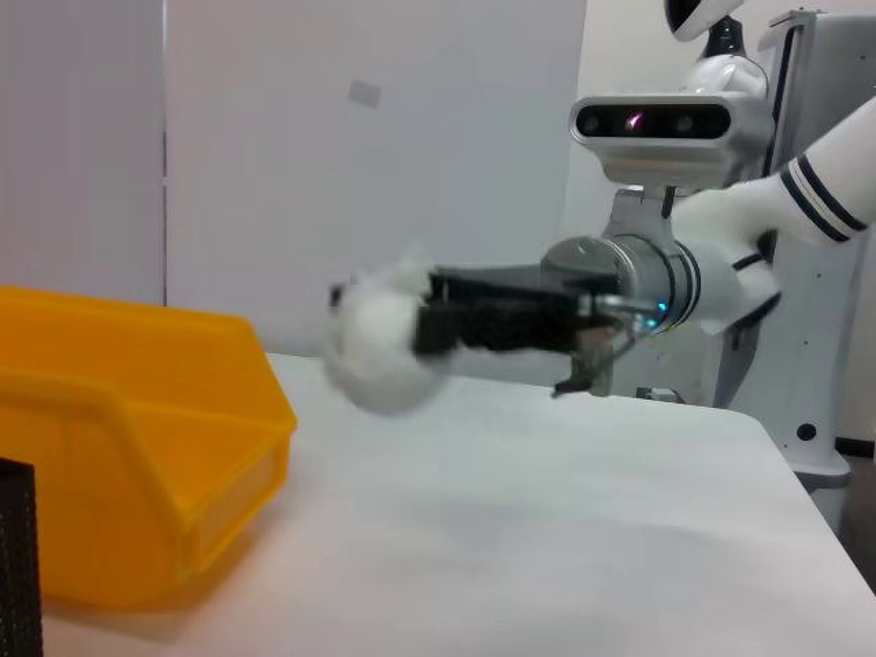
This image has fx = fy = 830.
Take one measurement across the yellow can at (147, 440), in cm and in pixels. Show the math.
Real size ≈ 18.0 cm
Opposite edges: (147, 305), (147, 611)
Apparent size = 611 − 305 = 306 px
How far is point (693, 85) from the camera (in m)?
1.946
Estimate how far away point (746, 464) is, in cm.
66.4
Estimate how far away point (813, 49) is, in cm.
184.1
